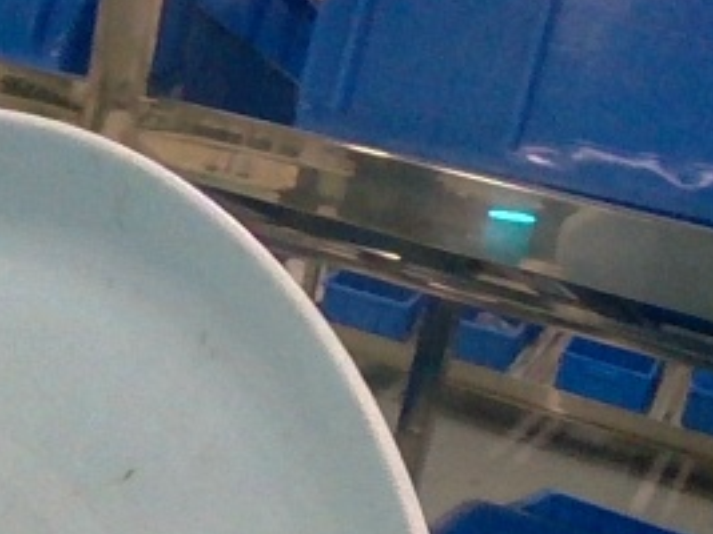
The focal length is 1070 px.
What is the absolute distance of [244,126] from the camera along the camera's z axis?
59.2 cm

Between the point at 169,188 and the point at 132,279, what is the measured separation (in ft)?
0.050

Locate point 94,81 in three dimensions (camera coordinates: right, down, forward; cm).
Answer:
(-15.4, -10.7, 63.7)

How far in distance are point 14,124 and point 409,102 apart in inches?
19.66

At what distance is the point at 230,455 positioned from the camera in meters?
0.115

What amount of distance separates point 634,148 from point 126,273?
477mm

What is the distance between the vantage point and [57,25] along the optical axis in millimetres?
744

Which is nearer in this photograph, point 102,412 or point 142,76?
point 102,412

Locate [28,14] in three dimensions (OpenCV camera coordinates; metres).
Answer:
(-0.224, -0.170, 0.744)

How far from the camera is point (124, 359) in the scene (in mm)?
125

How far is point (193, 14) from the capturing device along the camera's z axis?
65.1 cm

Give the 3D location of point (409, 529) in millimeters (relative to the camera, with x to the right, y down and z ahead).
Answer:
(4, 22, 87)

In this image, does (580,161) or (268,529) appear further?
(580,161)

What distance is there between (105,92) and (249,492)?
1.813ft

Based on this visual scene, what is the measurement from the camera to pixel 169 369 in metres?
0.121

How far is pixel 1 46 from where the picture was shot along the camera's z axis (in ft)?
2.461

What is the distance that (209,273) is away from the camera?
0.111 metres

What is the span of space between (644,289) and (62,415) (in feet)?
1.361

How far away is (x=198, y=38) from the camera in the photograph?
2.228 ft

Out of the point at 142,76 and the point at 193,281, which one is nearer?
the point at 193,281

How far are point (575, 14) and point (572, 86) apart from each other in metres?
0.038
